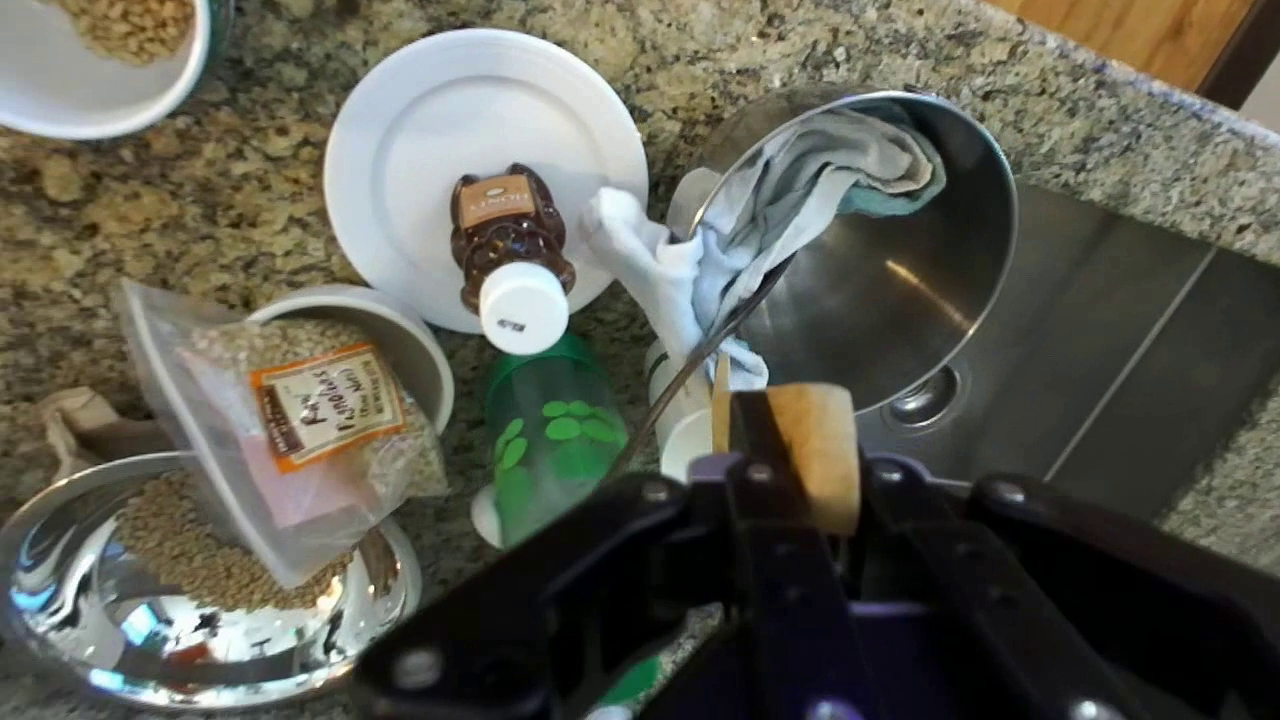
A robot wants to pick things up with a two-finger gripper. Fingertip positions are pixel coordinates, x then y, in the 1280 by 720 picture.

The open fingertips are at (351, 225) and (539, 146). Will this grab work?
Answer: No

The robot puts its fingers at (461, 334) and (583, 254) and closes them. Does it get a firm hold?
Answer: Yes

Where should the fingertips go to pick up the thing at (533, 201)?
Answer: [[455, 315], [576, 255]]

